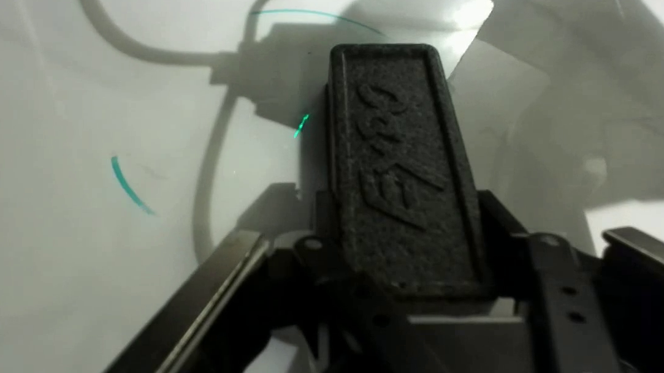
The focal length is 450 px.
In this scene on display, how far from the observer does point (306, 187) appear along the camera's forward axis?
20.2 cm

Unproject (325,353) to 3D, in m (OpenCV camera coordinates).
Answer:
(-0.002, 0.039, 0.106)

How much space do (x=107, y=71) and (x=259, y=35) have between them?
0.079 m

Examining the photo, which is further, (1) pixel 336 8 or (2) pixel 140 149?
(1) pixel 336 8

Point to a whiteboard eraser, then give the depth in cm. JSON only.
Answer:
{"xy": [408, 154], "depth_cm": 16.2}

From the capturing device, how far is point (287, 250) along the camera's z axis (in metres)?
0.129

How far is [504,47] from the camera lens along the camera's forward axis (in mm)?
292

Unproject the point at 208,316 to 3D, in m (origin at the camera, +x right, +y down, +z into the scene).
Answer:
(-0.026, 0.027, 0.093)

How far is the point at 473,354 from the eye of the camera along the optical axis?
8.8 cm

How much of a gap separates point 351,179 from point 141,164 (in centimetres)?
9.5

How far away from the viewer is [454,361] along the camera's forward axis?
85 mm

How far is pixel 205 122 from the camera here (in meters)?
0.208

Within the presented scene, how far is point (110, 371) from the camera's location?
0.263ft

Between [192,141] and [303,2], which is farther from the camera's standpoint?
[303,2]

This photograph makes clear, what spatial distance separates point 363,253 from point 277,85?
120 mm

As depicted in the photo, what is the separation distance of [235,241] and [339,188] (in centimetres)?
4.6

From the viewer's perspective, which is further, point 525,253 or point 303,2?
point 303,2

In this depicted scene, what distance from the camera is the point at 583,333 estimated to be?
0.083 m
